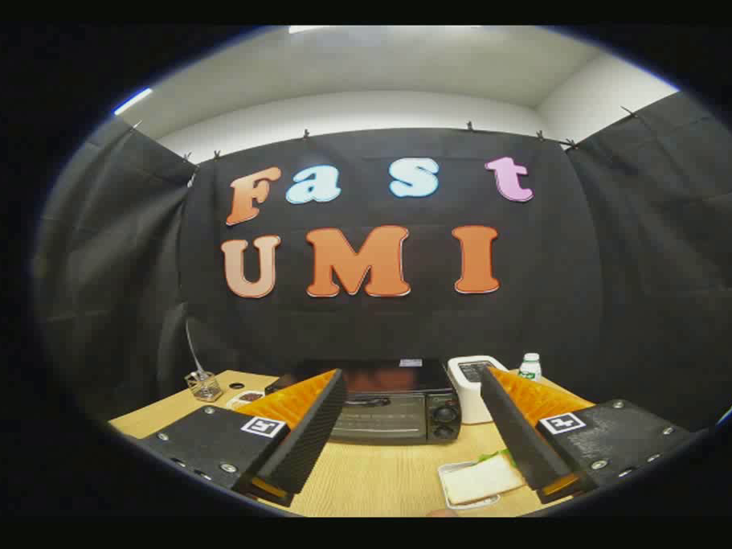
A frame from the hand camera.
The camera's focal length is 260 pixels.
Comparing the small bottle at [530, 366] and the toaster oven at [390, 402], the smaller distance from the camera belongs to the toaster oven.
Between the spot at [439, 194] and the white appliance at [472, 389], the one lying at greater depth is the spot at [439, 194].
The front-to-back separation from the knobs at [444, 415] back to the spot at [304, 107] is 83.5 cm.
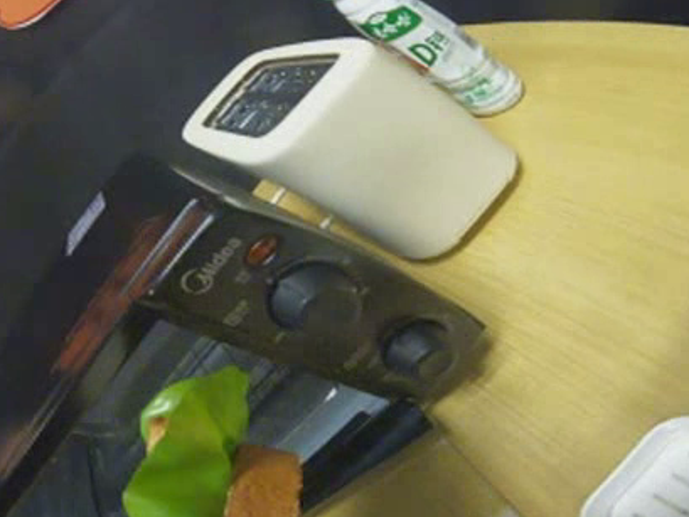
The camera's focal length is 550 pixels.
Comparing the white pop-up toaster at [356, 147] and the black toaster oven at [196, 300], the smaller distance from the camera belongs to the black toaster oven.
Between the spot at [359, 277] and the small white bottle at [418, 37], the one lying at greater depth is the small white bottle at [418, 37].
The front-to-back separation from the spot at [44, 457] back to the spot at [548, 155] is 14.4 cm.
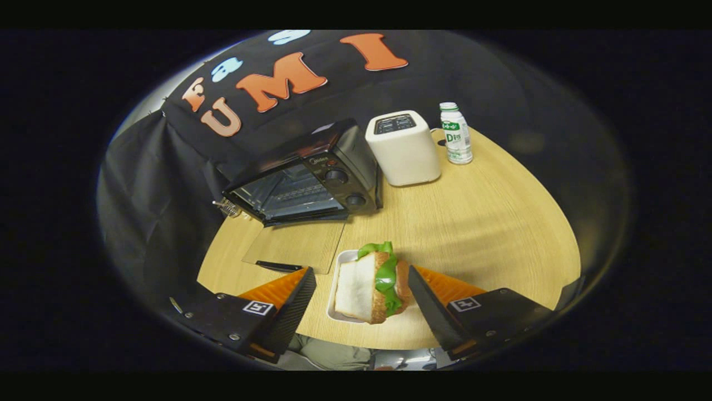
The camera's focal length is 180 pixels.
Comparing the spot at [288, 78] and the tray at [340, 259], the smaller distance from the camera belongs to the tray at [340, 259].
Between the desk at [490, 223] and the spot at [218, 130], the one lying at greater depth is the spot at [218, 130].
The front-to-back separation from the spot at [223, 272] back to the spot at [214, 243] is 17.6 cm.
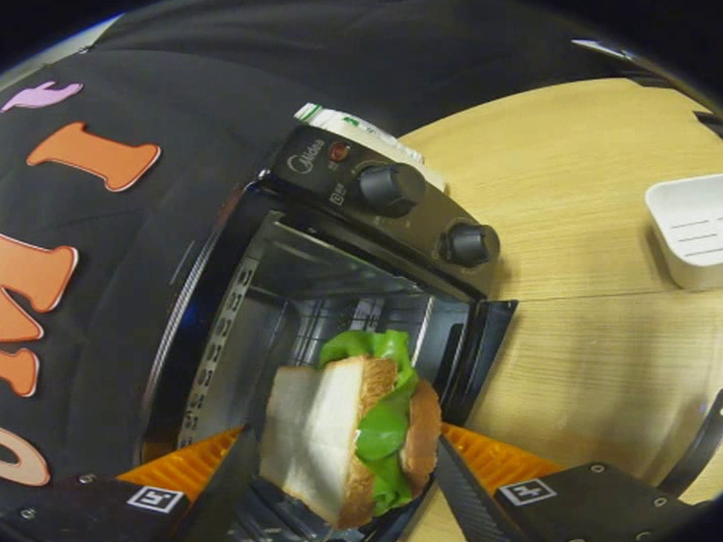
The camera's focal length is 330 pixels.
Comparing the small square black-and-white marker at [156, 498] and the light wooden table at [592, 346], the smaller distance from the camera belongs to the small square black-and-white marker.
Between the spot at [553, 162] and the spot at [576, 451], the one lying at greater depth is the spot at [553, 162].
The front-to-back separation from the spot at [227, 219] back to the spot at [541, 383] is 4.0 cm.
